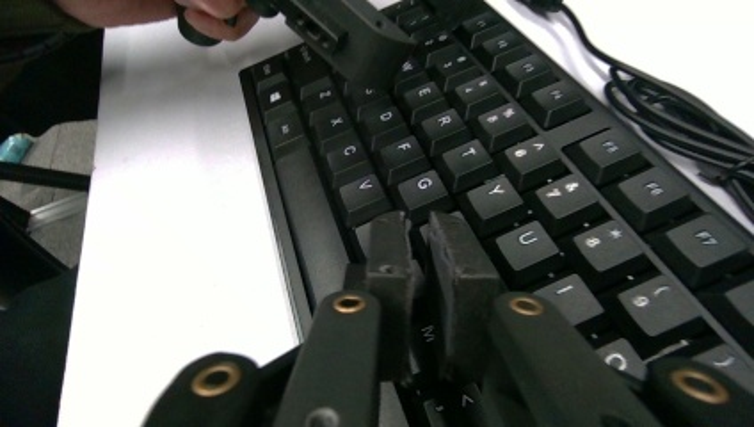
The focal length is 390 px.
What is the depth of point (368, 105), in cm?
16.2
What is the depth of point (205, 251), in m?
0.16
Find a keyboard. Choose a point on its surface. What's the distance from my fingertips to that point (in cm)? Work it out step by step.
Where the fingertips would meet: pixel (407, 243), depth ≈ 11.2 cm
Keyboard: pixel (463, 161), depth ≈ 13.4 cm
Forward = object depth − fingertip depth = 13.4 − 11.2 = 2.2 cm
Right of the fingertips ≈ 2.1 cm
Down from the fingertips ≈ -2.7 cm
Straight-line distance = √(forward² + right² + down²) = √(2.2² + 2.1² + (-2.7)²) = 4.1 cm
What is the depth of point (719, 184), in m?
0.13
